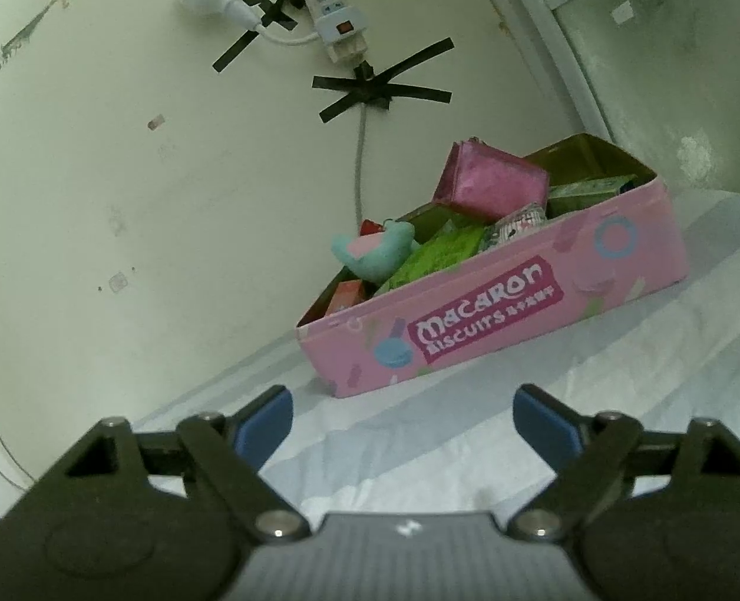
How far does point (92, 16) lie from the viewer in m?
0.474

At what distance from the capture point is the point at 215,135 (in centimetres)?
56.9

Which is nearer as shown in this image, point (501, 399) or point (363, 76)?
point (501, 399)

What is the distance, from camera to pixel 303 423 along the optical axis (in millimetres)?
337

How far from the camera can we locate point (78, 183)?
0.531m

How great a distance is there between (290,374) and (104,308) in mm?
350

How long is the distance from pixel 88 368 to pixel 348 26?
64.0 cm

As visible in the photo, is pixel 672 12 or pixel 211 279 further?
pixel 211 279

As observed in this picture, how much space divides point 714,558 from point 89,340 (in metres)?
0.725

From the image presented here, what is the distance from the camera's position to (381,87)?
60.2 cm

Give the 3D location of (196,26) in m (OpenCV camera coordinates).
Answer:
(-0.270, -0.405, 0.524)

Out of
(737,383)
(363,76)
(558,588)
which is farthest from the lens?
(363,76)

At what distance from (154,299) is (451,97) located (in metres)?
0.550

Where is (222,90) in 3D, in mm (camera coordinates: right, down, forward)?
(-219, -300, 557)

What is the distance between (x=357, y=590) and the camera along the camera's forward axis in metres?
0.044

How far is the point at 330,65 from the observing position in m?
0.584

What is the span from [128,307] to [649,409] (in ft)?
2.117

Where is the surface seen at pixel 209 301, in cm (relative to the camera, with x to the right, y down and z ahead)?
(-23.5, 0.1, 61.2)

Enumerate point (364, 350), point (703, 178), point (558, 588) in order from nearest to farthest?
point (558, 588)
point (364, 350)
point (703, 178)

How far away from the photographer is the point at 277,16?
1.790 feet

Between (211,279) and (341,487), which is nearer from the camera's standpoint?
(341,487)

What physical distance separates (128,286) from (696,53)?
0.836 meters

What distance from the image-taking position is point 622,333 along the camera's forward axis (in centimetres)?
22.2
